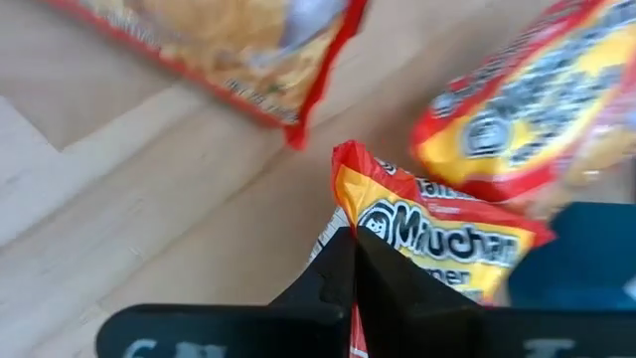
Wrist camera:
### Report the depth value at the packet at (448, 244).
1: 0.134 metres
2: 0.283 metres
1

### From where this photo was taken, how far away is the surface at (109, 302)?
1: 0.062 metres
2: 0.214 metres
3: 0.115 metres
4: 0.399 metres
3

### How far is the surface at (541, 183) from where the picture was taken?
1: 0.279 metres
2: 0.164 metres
2

